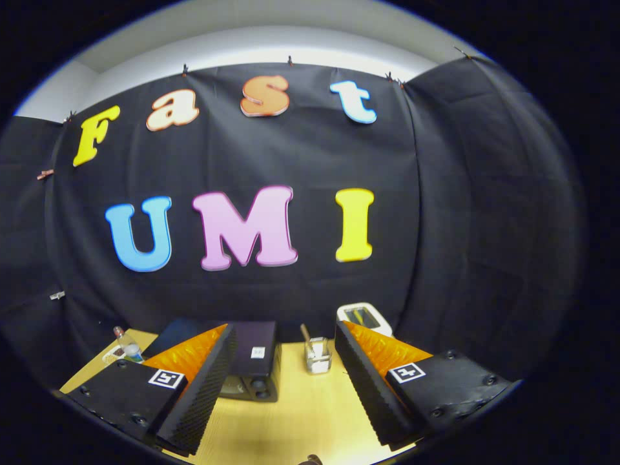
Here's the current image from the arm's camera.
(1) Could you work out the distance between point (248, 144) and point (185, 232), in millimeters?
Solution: 441 mm.
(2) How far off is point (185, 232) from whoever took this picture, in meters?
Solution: 0.674 m.
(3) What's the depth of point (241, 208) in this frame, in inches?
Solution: 27.7 in.
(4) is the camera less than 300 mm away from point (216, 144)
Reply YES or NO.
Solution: NO.
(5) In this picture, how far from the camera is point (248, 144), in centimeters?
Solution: 67.3 cm.
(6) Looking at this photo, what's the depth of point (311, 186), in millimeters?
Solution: 743 mm.
